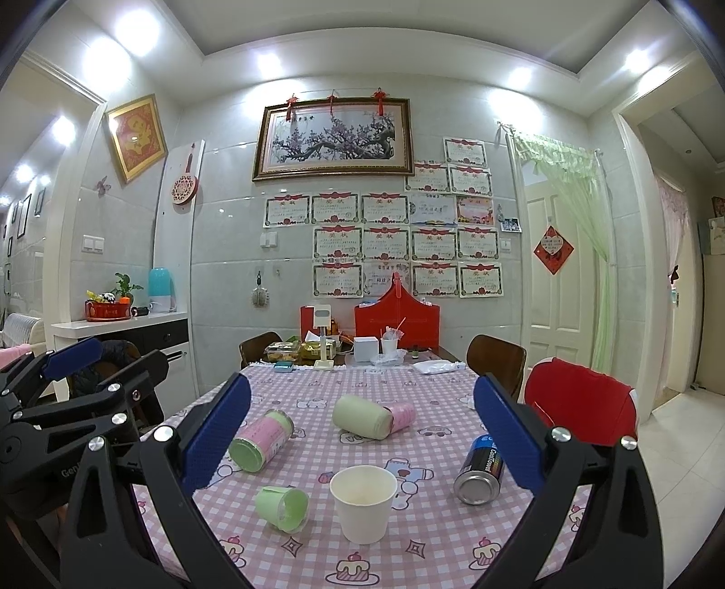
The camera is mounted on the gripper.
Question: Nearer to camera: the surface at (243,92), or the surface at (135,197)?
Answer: The surface at (135,197).

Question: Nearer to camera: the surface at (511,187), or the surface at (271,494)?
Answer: The surface at (271,494).

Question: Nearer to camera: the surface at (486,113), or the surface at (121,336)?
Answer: The surface at (121,336).

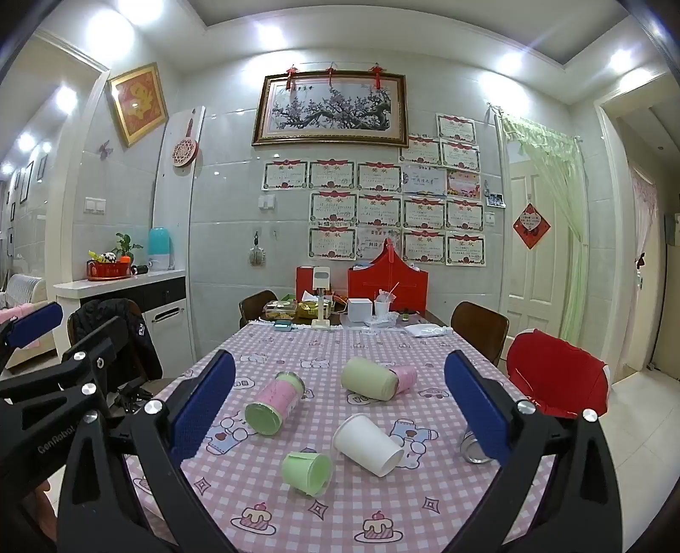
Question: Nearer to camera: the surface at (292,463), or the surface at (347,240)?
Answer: The surface at (292,463).

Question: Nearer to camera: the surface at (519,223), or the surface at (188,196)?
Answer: The surface at (188,196).

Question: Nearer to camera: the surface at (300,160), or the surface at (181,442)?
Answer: The surface at (181,442).

